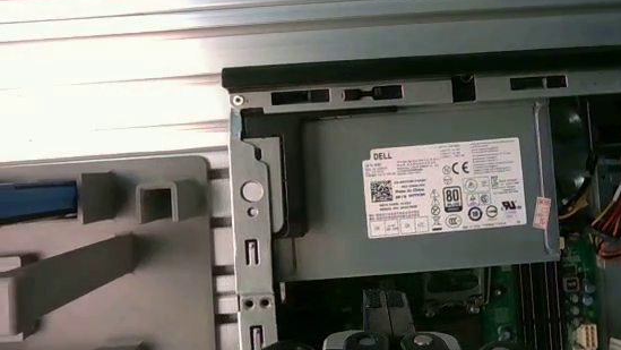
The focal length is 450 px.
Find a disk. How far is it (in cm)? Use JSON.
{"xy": [34, 198], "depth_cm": 28.3}
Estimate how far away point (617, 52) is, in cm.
21.1
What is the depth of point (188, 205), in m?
0.344
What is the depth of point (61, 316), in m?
0.357
